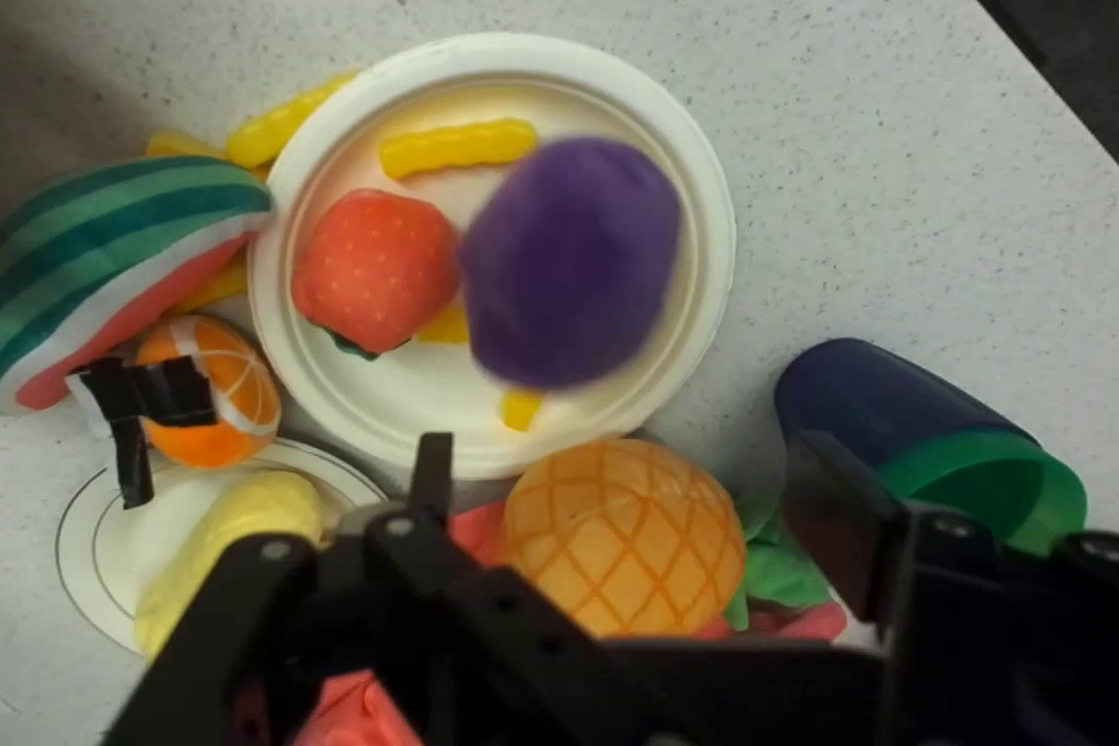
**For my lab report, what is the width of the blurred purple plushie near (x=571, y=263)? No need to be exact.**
That'd be about 77 mm.

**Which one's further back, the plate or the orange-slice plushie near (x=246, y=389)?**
The plate, it's more distant.

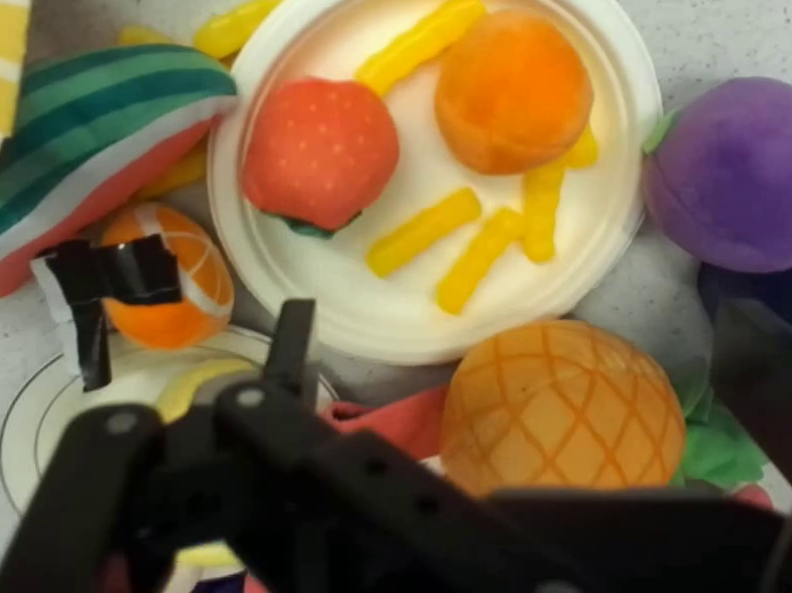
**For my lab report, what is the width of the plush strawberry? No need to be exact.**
That'd be about 52 mm.

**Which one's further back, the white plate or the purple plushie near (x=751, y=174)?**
The white plate, it's more distant.

